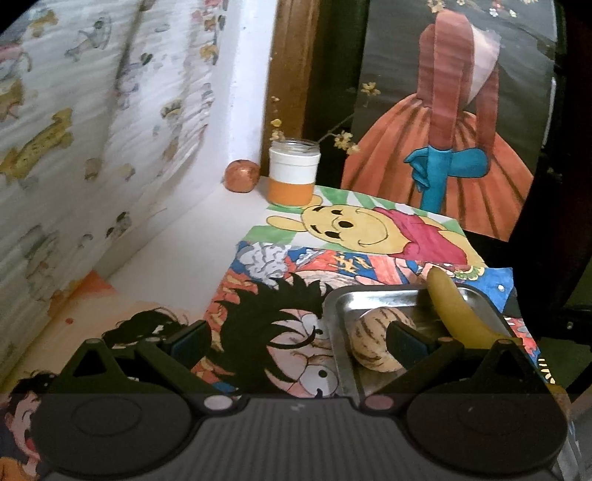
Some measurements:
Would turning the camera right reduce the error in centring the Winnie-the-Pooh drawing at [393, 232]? yes
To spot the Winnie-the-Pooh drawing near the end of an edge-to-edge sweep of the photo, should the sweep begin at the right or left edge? left
